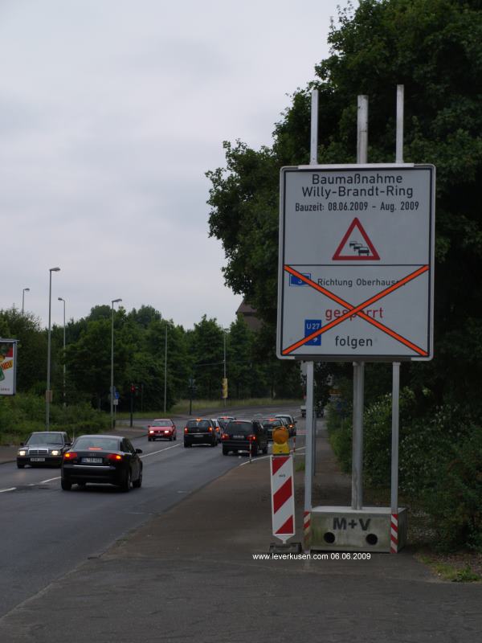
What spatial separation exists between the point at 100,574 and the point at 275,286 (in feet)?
24.4

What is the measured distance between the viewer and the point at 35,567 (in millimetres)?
11992

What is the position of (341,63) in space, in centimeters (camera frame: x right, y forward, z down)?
(184, 1923, -471)

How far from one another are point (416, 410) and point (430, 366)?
4108mm

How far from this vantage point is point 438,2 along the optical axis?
17.6 m

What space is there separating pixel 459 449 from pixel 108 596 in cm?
490

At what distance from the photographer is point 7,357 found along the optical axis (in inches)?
2197

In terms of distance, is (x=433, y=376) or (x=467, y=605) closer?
(x=467, y=605)

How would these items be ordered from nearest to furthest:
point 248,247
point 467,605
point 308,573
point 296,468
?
point 467,605 → point 308,573 → point 248,247 → point 296,468

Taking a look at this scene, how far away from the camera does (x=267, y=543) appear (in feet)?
45.3

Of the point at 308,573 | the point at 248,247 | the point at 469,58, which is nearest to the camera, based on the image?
the point at 308,573

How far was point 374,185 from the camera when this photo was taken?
13070 mm

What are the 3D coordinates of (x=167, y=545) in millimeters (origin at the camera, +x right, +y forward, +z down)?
(-967, 13867, 2944)

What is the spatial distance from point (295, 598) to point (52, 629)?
232 centimetres

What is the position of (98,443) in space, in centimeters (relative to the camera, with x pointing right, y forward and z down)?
(-345, 2547, 294)

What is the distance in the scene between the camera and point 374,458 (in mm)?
24516

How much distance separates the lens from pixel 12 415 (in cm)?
6025

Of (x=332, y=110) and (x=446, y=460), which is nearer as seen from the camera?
(x=446, y=460)

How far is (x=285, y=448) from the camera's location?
1246cm

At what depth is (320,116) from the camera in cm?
1992

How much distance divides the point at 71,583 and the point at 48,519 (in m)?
7.44

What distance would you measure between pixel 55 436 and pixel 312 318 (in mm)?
26992
